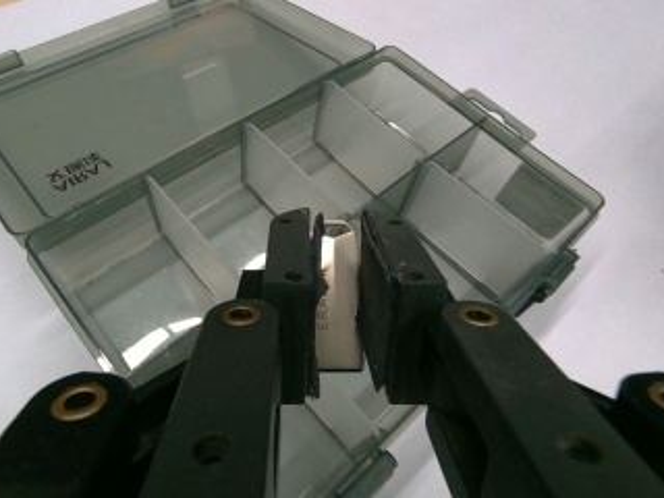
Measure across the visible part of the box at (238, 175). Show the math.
Actual size ≈ 24.0 cm
Edges: (4, 222), (517, 121)
Apparent size = √((517 − 4)² + (222 − 121)²) = 523 px
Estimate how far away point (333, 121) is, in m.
0.224
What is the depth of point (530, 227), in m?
0.225
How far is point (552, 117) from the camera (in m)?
0.283
